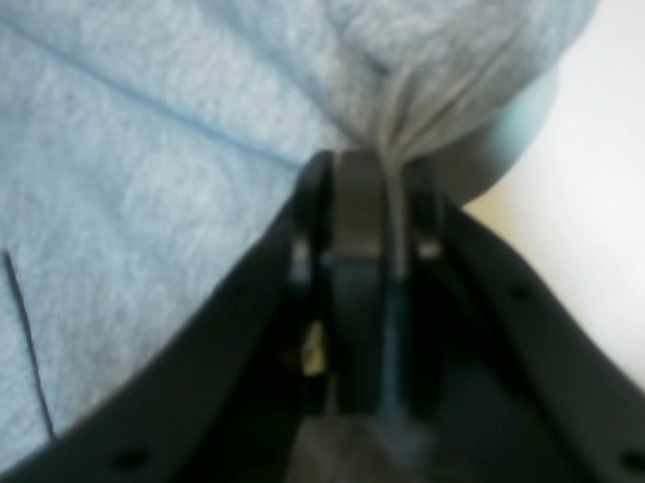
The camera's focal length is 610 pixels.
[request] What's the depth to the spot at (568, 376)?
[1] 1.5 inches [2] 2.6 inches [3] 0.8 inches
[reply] 2
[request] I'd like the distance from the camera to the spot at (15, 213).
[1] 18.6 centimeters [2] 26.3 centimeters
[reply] 1
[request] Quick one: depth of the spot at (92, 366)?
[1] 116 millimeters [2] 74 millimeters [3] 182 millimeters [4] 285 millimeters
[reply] 3
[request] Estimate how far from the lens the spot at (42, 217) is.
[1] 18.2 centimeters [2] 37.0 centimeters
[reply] 1
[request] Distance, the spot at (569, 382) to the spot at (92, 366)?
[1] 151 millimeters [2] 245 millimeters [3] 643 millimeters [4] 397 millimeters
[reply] 1
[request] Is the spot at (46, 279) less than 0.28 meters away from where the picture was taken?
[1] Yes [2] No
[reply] 1
